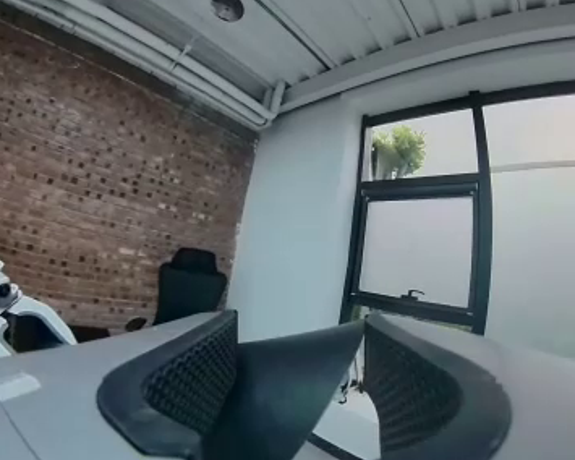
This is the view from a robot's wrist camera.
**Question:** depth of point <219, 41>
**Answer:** I'd say 169.5 centimetres.

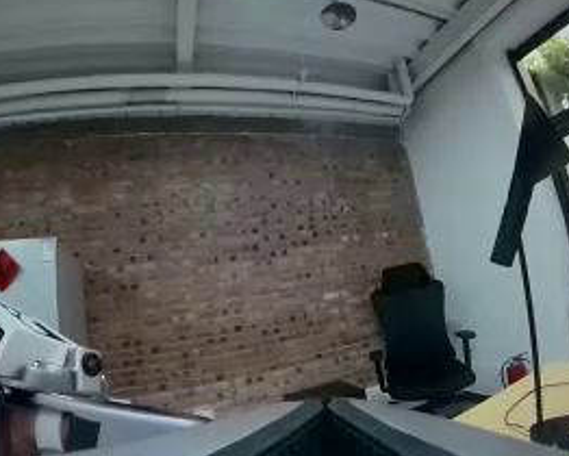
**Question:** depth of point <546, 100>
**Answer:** I'd say 179.7 centimetres.

